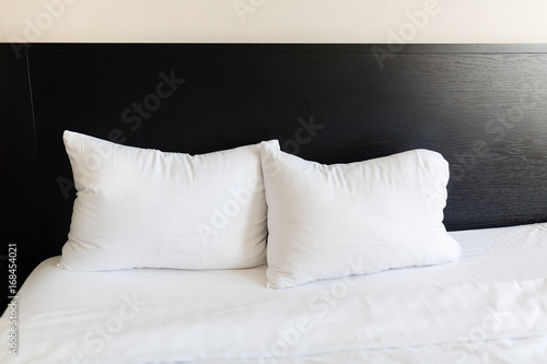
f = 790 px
### What's the end-to-end length of the pillow located at [163, 208] (m)?
0.61 m.

### For this image, determine the depth of the pillow located at [163, 208]. Measure in m.
2.50 m.

